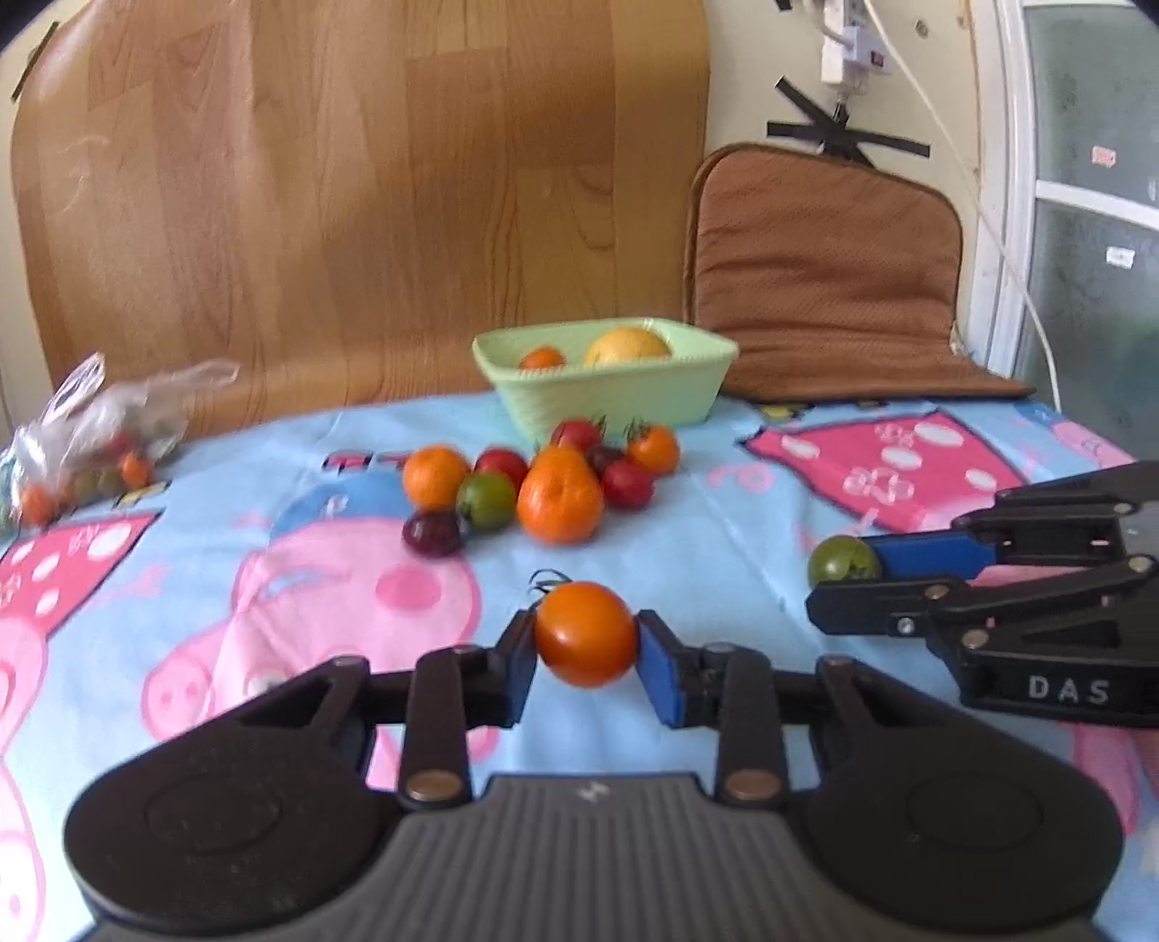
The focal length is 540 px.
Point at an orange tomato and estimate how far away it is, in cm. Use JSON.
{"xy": [585, 635], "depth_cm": 14.0}
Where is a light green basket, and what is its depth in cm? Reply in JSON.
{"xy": [616, 392], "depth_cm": 33.3}
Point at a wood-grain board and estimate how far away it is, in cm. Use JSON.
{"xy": [363, 182], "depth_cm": 38.7}
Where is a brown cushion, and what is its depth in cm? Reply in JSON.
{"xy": [826, 283], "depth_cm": 50.9}
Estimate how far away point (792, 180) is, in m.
0.448
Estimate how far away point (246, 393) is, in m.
0.449
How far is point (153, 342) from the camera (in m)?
0.413
